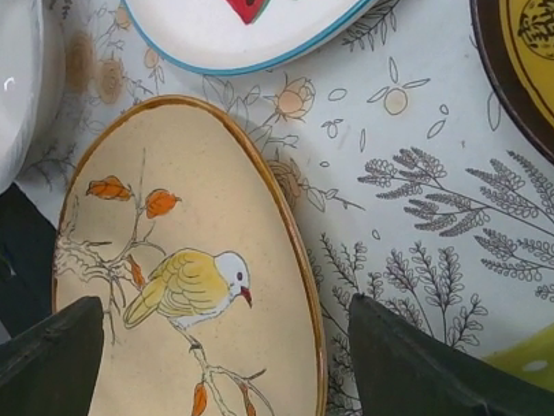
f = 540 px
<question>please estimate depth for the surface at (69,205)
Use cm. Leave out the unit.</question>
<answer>30.7</answer>
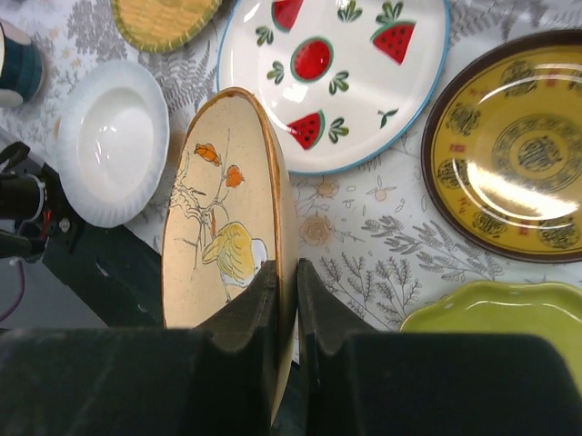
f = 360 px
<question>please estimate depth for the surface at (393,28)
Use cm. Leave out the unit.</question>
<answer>28.2</answer>
